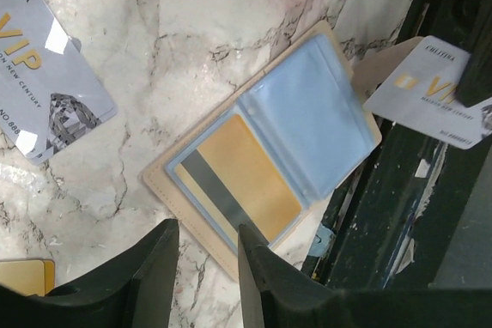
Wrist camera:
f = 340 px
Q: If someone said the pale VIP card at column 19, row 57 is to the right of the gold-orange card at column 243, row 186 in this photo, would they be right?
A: No
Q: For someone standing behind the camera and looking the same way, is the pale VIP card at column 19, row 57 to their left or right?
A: Left
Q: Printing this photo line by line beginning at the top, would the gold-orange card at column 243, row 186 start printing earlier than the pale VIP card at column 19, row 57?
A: No
